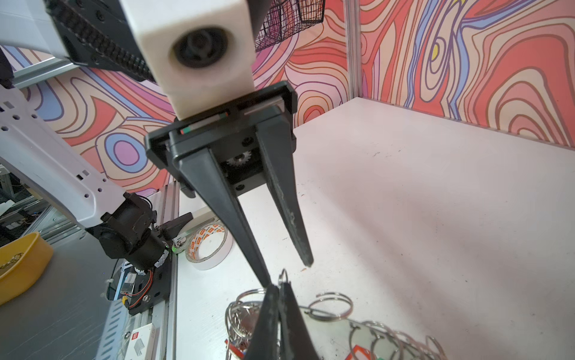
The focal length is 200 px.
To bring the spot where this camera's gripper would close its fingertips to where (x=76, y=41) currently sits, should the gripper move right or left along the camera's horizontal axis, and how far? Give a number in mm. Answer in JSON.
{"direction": "left", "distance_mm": 173}

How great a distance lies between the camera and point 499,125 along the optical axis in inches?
17.70

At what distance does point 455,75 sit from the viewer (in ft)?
1.59

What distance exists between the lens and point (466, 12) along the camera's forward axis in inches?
16.63

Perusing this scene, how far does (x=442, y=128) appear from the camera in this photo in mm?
486

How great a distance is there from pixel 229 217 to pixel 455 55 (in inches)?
25.02

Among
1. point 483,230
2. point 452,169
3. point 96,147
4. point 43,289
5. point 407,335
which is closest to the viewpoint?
point 407,335

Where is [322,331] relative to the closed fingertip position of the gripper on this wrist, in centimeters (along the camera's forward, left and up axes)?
(16.2, -5.7, -13.1)

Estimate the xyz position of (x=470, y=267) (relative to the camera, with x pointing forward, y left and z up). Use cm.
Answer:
(26.4, -25.4, -10.8)

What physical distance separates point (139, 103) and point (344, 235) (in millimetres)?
617

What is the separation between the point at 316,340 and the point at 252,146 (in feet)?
0.82

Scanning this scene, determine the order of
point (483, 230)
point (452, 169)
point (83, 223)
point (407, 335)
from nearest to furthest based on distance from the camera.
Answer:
1. point (407, 335)
2. point (483, 230)
3. point (83, 223)
4. point (452, 169)

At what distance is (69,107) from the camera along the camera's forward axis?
20.19 inches

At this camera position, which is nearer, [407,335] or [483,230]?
[407,335]

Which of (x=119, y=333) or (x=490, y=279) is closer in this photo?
(x=490, y=279)

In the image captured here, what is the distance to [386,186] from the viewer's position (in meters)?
0.41

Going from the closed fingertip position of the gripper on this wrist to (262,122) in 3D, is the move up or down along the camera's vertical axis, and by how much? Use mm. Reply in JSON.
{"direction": "up", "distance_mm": 84}

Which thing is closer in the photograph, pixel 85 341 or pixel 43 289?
pixel 85 341

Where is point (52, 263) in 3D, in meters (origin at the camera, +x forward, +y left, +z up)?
(0.525, 0.589, -0.205)

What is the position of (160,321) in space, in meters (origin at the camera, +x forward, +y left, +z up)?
(0.331, 0.193, -0.218)

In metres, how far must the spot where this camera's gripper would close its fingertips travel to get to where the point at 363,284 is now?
0.24

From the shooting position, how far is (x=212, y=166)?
11.7 cm

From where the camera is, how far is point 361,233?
0.34m

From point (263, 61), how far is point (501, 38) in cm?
54.2

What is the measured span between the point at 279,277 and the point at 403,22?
0.67 m

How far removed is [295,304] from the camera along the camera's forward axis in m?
0.08

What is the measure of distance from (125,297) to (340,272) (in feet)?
1.27
